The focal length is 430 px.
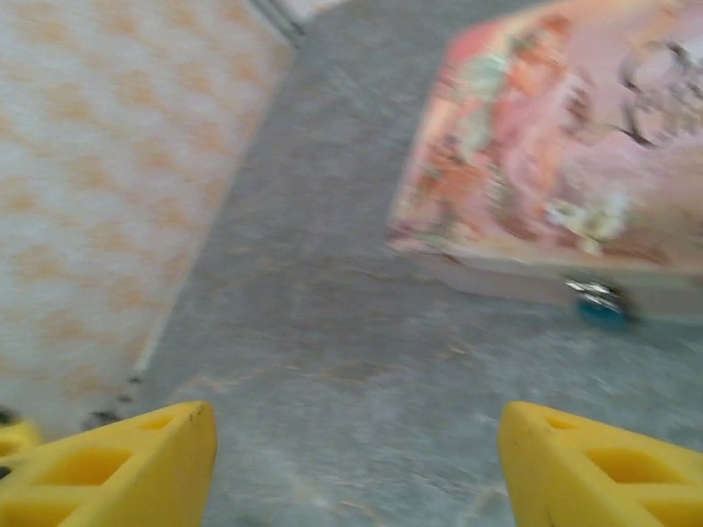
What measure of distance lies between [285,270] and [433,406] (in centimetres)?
23.9

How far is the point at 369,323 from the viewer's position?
0.37 metres

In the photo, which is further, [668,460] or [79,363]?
[79,363]

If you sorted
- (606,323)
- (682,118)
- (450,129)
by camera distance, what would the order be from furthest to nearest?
(450,129) → (606,323) → (682,118)

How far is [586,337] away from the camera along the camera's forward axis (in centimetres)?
26.1

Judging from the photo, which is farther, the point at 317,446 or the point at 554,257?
the point at 317,446

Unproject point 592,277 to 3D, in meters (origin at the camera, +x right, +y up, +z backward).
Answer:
(0.111, -0.008, -0.201)

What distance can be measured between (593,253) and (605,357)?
0.09 metres

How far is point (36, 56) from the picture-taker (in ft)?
1.80

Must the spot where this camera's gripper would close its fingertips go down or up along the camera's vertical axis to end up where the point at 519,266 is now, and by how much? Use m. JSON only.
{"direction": "up", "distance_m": 0.032}

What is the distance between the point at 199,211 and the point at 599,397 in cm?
64.9

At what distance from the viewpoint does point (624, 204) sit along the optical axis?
0.20 meters

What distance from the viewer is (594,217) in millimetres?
202

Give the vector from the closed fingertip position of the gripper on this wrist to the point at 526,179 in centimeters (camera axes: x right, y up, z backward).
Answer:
(9.3, 7.9, -14.0)

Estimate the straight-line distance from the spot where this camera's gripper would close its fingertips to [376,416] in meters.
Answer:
0.26

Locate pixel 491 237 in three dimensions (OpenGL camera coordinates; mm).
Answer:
(74, 12, -233)

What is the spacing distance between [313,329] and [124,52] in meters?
0.51

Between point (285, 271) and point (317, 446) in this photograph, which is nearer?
point (317, 446)

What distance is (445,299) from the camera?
335mm

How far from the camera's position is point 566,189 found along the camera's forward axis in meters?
0.22

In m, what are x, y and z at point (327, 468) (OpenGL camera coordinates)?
(-0.023, -0.167, -0.342)

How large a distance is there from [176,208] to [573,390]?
24.99 inches

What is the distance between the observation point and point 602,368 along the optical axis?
0.819 feet

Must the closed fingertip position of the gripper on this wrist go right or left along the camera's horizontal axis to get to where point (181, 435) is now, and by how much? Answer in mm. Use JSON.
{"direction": "left", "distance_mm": 32}

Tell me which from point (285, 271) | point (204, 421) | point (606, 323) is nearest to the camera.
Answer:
point (204, 421)

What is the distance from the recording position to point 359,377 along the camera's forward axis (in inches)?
14.10

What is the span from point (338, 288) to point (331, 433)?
0.13 m
